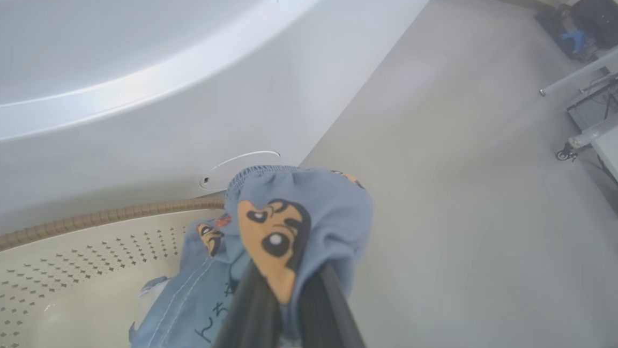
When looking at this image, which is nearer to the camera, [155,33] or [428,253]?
[155,33]

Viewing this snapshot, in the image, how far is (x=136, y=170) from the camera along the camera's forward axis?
21.2 cm

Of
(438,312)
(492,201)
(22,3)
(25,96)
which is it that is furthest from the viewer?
(492,201)

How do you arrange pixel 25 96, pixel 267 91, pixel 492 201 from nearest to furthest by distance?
1. pixel 25 96
2. pixel 267 91
3. pixel 492 201

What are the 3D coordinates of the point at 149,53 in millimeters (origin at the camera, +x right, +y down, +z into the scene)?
(-95, -72, 152)

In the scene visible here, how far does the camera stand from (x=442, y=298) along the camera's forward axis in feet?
1.619

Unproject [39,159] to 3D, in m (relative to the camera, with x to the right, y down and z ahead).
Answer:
(-0.175, -0.010, 0.156)

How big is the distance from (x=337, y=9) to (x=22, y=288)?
35.2cm

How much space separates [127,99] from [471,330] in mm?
632

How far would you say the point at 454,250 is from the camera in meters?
0.564

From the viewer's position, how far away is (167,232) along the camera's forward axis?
265 mm

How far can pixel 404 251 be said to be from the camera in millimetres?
517

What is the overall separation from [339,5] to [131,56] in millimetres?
130

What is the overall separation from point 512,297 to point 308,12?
0.694 meters

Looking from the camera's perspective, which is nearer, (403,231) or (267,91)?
(267,91)

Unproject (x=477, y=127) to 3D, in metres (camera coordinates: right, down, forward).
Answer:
(0.535, -0.147, 0.842)

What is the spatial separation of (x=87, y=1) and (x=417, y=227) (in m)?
0.589

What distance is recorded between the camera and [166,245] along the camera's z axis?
283mm

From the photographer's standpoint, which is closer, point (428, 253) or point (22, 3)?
point (22, 3)

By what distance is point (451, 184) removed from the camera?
2.186ft

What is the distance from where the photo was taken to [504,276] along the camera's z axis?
1.881 ft

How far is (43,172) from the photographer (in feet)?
0.536

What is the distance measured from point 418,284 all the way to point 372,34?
45.6cm
